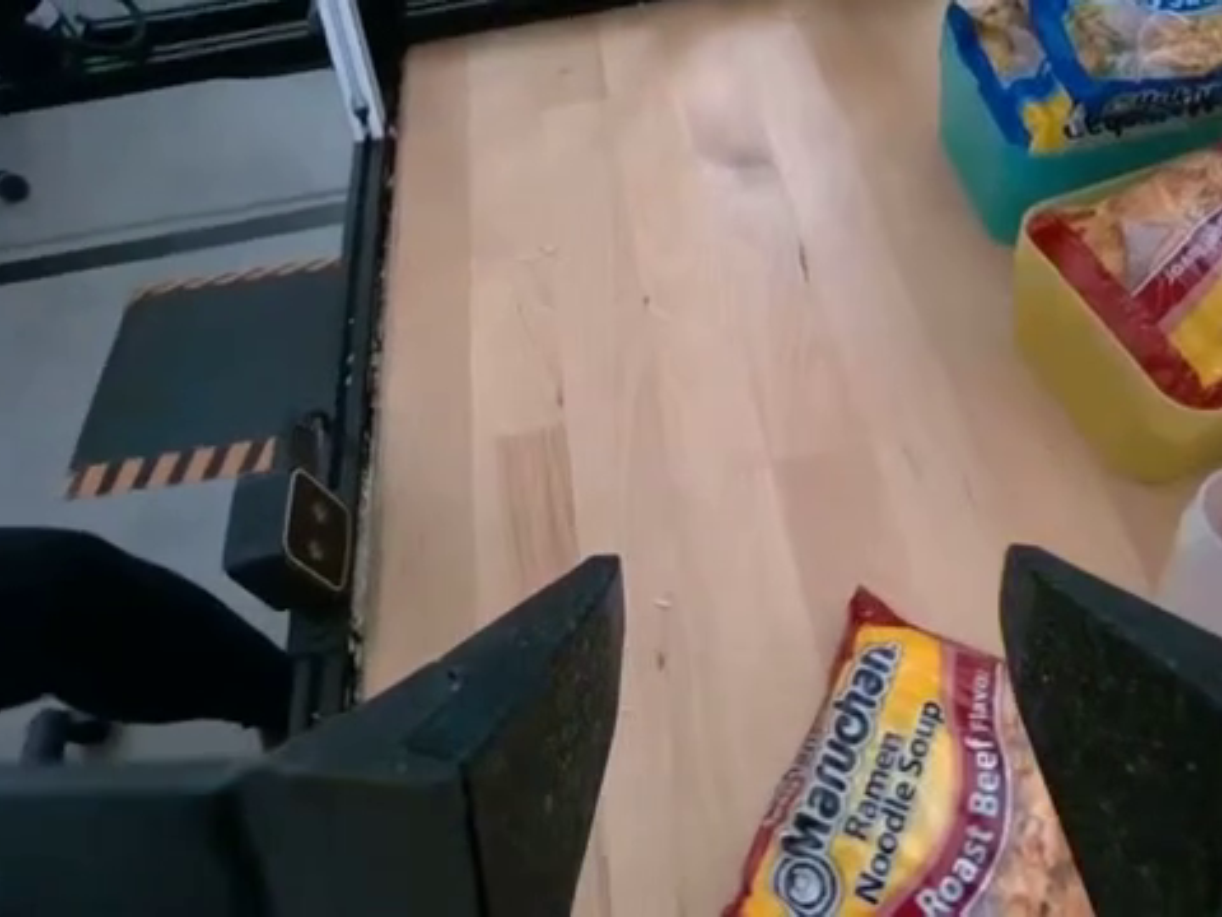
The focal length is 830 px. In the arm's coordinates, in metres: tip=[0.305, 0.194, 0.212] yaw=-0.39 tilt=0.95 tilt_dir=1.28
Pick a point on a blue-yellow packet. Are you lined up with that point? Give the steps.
Blue-yellow packet: at (1159, 59)
Going straight down, the gripper lands at: (839, 839)
Offset right in the picture ≈ 0.166 m
Offset up in the picture ≈ 0.311 m
Picture right, in the arm's axes = (cos(yaw), sin(yaw)) = (cos(-0.39), sin(-0.39)) = (0.925, -0.380)
Picture up, in the arm's axes = (-sin(yaw), cos(yaw)) = (0.380, 0.925)
Move = offset right × picture right + offset up × picture up = 0.166 × (0.925, -0.380) + 0.311 × (0.380, 0.925) = (0.272, 0.225) m
New position = tip + move = (0.305, 0.194) + (0.272, 0.225) = (0.577, 0.419) m
Distance to move = √(0.272² + 0.225²) = 0.353 m
Lined up (within 0.02 m)? 0.353 ≥ 0.02, so no
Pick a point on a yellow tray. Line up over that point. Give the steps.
Yellow tray: at (1159, 441)
Going straight down, the gripper lands at: (839, 839)
Offset right in the picture ≈ 0.137 m
Offset up in the picture ≈ 0.143 m
Picture right, in the arm's axes = (cos(yaw), sin(yaw)) = (cos(-0.39), sin(-0.39)) = (0.925, -0.380)
Picture up, in the arm's axes = (-sin(yaw), cos(yaw)) = (0.380, 0.925)
Move = offset right × picture right + offset up × picture up = 0.137 × (0.925, -0.380) + 0.143 × (0.380, 0.925) = (0.181, 0.080) m
New position = tip + move = (0.305, 0.194) + (0.181, 0.080) = (0.486, 0.274) m
Distance to move = √(0.181² + 0.080²) = 0.198 m
Lined up before moving (within 0.02 m)? 0.198 ≥ 0.02, so no
